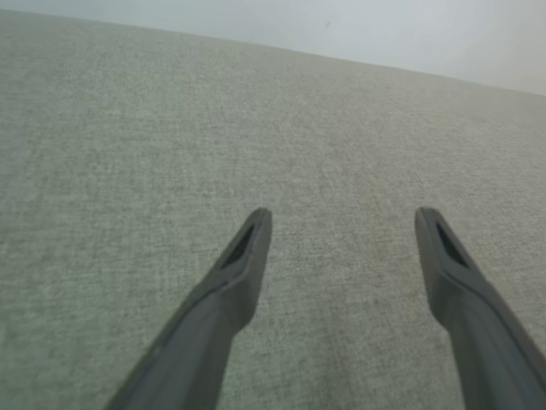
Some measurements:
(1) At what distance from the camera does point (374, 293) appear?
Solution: roughly 0.137m
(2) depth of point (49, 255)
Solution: roughly 0.126m
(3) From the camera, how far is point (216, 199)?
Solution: roughly 0.158m
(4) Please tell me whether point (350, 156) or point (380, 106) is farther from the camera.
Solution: point (380, 106)
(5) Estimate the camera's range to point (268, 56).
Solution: roughly 0.311m
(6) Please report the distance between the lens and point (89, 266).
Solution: roughly 0.126m
